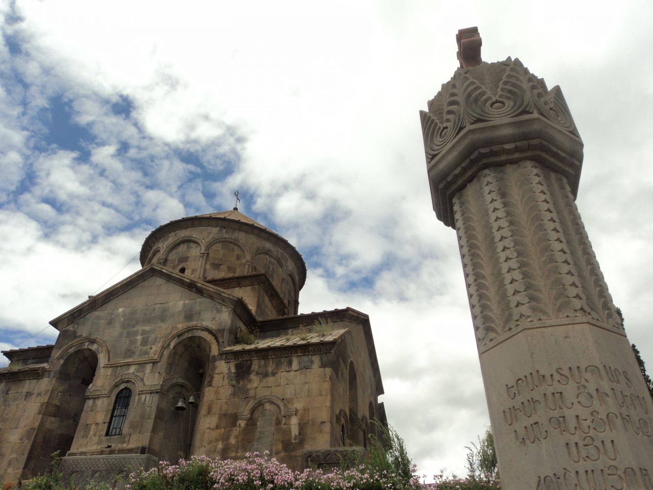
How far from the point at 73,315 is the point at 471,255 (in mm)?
10293

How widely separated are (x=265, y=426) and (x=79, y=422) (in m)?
4.02

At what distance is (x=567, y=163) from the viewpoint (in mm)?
3781

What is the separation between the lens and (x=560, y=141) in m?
3.69

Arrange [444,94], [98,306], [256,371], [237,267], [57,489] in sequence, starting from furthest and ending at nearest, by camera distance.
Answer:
1. [237,267]
2. [98,306]
3. [256,371]
4. [57,489]
5. [444,94]

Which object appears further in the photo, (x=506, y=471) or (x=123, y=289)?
(x=123, y=289)

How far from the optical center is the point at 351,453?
261 inches

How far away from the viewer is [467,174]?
3795 mm

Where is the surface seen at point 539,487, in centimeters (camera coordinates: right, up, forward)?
(111, -126, 240)

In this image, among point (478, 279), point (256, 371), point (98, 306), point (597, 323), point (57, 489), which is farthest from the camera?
point (98, 306)

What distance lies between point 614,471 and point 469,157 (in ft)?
7.71

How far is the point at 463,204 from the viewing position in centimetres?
376

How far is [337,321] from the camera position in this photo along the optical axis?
10.9 meters

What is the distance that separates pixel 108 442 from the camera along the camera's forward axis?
8617 mm

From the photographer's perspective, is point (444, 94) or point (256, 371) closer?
point (444, 94)

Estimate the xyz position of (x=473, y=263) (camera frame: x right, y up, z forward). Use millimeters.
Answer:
(1072, -138, 3348)

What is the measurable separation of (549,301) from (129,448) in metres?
8.10

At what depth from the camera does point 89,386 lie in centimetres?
956

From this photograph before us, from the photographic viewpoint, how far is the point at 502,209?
3359 millimetres

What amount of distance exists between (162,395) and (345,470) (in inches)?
178

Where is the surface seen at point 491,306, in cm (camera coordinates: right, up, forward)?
(111, -42, 311)

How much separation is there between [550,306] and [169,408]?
8.26 meters
